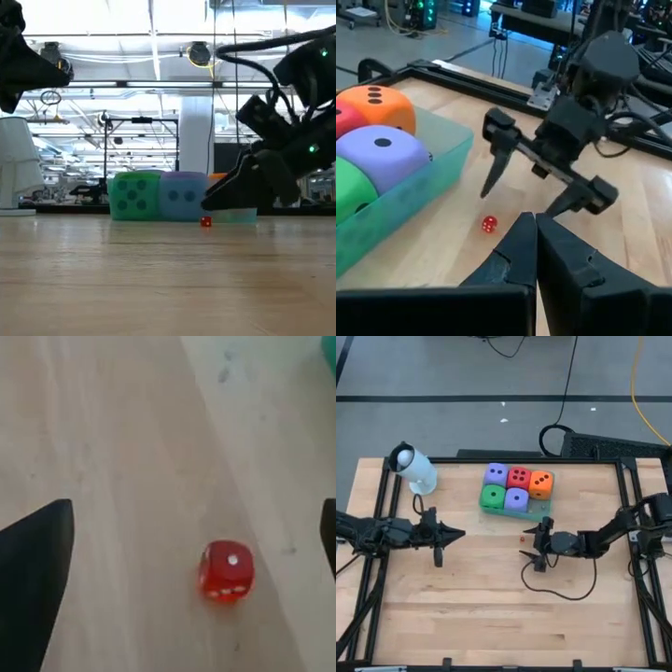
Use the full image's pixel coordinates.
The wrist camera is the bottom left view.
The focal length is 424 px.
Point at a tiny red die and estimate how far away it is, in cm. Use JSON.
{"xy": [227, 570], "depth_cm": 12.7}
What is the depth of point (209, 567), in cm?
13.0
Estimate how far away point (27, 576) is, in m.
0.078
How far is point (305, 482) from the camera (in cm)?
17.4
